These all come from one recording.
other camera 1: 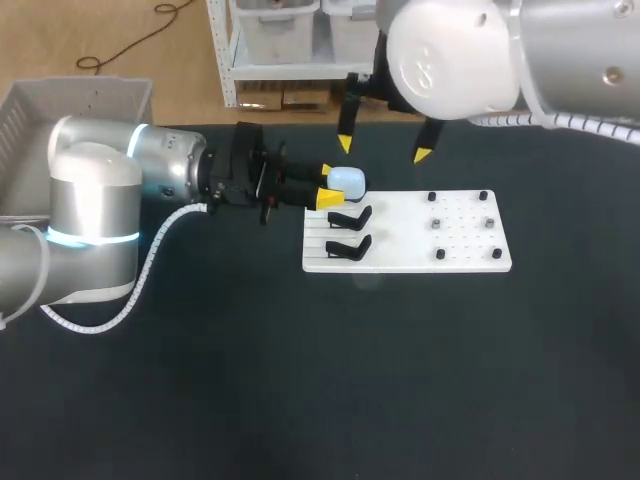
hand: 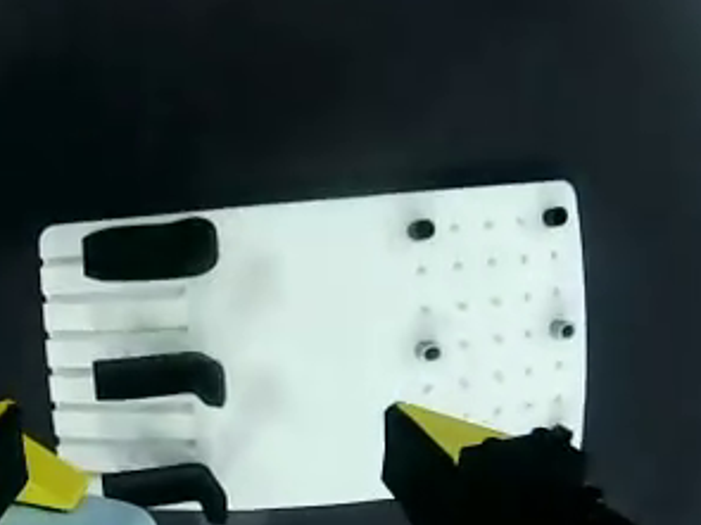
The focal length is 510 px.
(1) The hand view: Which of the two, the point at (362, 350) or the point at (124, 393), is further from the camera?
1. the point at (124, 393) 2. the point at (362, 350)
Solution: 2
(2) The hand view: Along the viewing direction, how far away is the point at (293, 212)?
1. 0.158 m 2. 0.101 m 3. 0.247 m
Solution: 3
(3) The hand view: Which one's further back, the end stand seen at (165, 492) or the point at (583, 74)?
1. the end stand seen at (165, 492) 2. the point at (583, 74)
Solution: 2
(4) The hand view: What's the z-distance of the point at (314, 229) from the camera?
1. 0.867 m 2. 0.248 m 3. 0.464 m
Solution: 2
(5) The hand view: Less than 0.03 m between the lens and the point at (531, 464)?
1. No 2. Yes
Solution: 1
